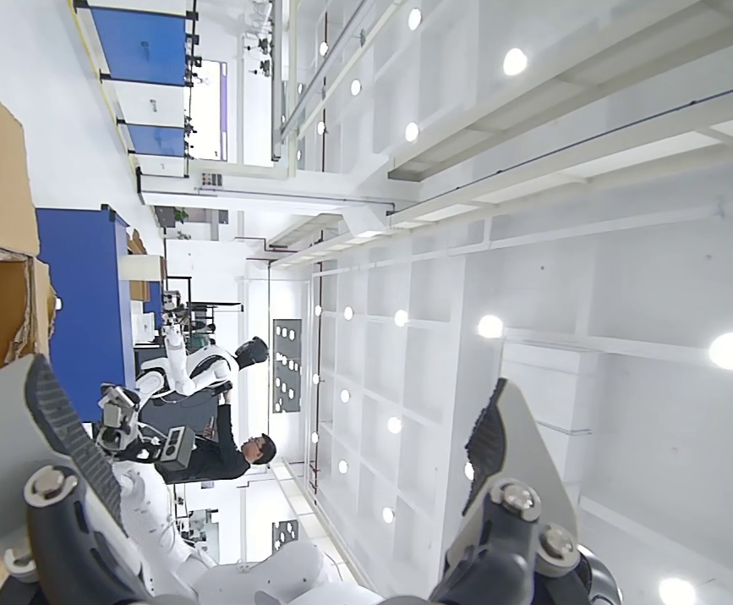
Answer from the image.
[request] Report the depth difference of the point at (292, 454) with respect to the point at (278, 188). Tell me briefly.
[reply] by 2.22 m
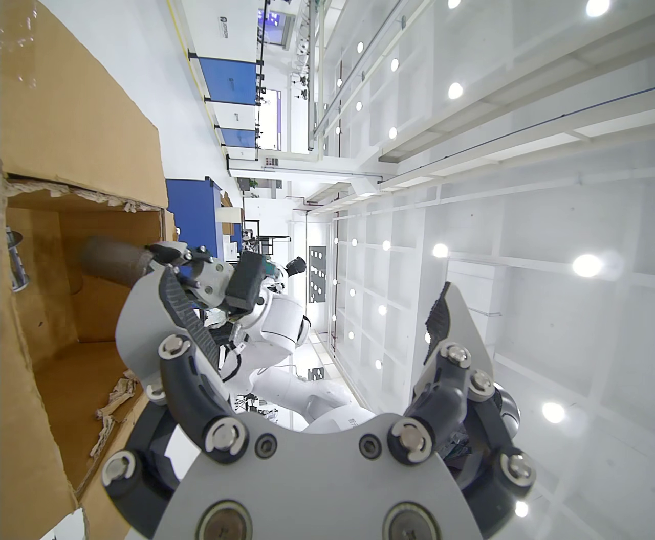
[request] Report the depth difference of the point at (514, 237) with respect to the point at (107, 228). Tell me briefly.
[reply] by 4.99 m
